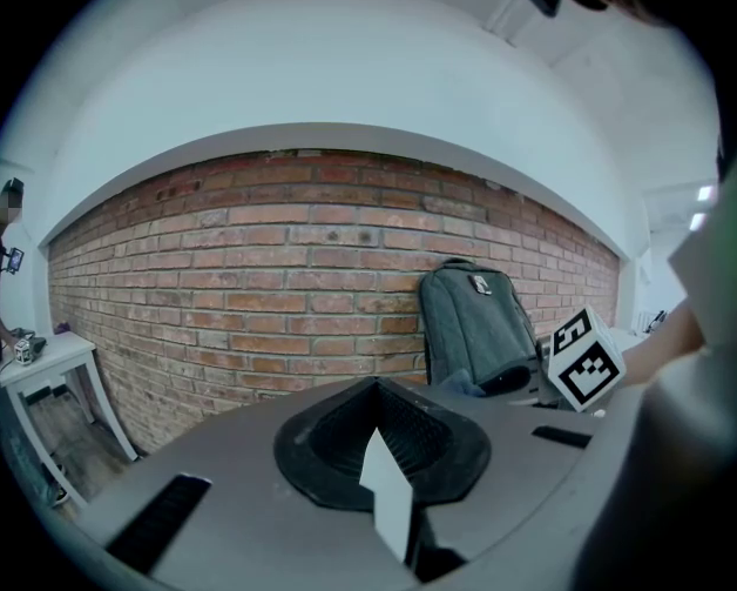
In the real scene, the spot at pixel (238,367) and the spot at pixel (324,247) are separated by 42.4 cm, point to point.
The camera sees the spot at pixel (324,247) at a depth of 43.4 cm.
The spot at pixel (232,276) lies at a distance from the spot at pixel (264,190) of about 24.7 cm.
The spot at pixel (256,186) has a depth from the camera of 39.0 cm.
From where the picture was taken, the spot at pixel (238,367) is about 42.6 cm away.
